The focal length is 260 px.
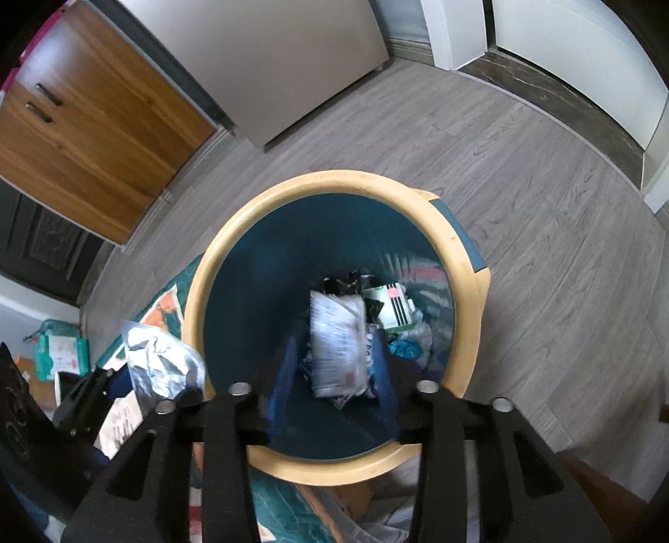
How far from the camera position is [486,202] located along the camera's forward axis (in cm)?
42.1

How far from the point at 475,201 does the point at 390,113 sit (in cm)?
35.1

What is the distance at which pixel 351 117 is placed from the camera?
0.62 m

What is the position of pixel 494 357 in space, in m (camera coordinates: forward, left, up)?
(0.340, -0.254, -0.130)

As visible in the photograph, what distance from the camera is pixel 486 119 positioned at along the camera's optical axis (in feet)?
1.55

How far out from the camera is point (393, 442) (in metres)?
0.14

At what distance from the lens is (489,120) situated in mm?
470

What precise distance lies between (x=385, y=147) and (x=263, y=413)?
60.5 cm

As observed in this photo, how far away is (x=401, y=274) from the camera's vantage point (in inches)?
13.24

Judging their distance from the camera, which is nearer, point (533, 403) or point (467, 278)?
point (467, 278)

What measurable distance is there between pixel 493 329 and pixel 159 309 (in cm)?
50.6

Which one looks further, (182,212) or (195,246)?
(182,212)

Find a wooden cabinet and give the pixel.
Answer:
[87, 125]

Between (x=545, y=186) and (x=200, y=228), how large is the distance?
0.91m

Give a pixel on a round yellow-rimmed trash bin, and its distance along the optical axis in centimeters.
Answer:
(462, 267), 15.1 centimeters

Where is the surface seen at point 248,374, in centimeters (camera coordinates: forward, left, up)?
(26.2, 9.7, -11.0)

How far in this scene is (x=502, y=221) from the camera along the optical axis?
1.308 feet

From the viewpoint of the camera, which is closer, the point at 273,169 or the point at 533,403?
the point at 533,403

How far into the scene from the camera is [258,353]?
0.975ft
